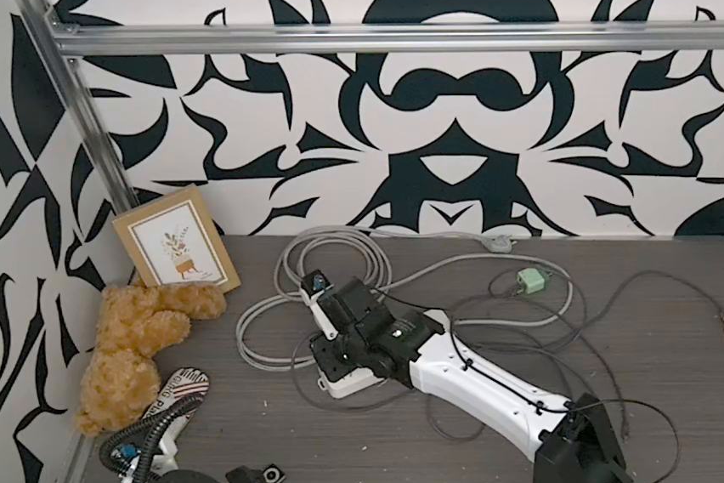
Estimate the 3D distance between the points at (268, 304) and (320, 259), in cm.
14.1
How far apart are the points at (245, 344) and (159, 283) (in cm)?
17.5
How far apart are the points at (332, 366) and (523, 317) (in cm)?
38.4
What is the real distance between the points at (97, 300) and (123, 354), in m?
0.125
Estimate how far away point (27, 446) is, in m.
0.916
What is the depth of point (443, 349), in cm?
72.3
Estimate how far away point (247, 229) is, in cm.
125.5
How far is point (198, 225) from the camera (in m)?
1.075
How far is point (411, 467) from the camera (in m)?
0.941
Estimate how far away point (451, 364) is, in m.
0.708
